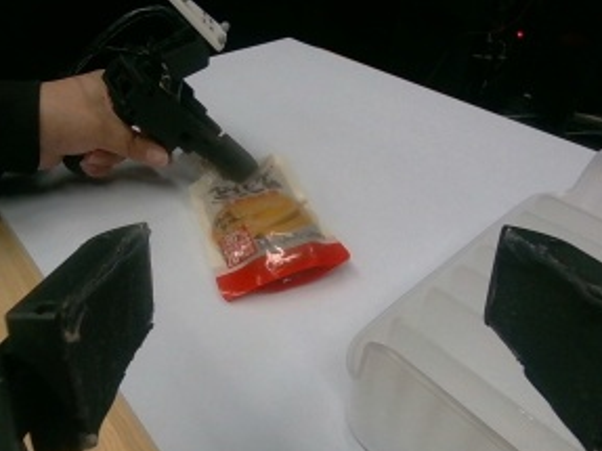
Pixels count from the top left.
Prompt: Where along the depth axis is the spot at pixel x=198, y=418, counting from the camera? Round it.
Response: Roughly 0.23m.

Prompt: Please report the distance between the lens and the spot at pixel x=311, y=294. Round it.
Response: The spot at pixel x=311, y=294 sits about 0.30m away.

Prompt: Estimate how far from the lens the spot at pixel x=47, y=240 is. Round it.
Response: Looks like 0.33m.

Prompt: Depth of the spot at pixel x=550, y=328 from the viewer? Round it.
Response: It's 0.08m away.

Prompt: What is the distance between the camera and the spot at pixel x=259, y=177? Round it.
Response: I'd estimate 0.38m.

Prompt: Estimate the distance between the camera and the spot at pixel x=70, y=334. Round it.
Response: Roughly 0.06m.

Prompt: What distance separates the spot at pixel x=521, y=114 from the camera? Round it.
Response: Its depth is about 2.04m.

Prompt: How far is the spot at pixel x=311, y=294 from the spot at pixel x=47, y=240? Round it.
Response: It comes to 0.20m.

